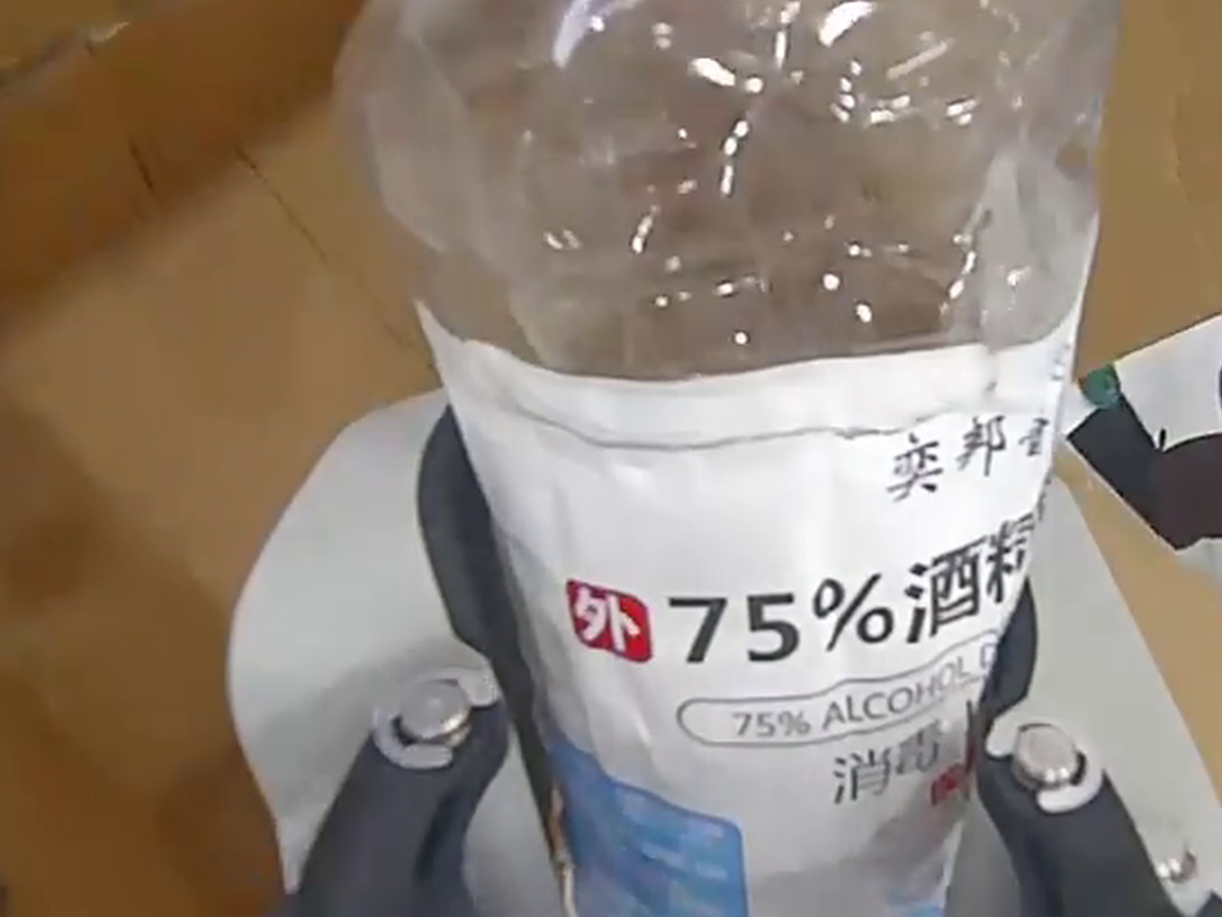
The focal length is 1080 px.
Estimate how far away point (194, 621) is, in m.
0.390
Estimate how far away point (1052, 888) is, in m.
0.082
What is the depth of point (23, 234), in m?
0.320
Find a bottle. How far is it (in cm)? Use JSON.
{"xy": [724, 91], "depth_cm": 7.0}
